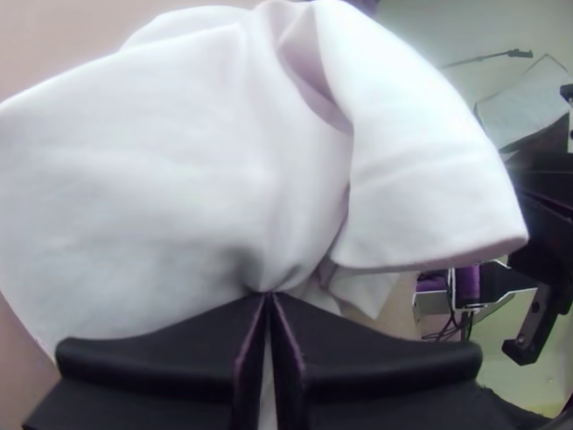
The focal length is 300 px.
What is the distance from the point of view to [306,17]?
0.105 metres

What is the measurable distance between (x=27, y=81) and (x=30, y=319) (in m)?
0.079

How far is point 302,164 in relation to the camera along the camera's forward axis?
96 mm

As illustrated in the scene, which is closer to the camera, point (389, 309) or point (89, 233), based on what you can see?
point (89, 233)

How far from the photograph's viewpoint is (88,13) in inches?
3.39

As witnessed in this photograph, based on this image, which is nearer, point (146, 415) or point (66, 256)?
point (146, 415)

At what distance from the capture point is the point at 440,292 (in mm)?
414

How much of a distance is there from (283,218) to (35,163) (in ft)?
0.247

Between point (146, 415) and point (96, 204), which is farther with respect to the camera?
point (96, 204)

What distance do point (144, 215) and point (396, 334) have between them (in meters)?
0.357

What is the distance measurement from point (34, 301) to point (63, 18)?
0.108 m

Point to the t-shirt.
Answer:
(157, 162)

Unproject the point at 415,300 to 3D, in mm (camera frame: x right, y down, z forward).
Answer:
(203, 133, 430)

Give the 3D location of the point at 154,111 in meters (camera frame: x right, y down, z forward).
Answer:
(-0.037, -0.029, 0.075)

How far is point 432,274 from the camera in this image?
448 mm

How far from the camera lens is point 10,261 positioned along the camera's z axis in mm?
55

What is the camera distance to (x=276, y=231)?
0.091 m

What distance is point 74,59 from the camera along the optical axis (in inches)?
3.29
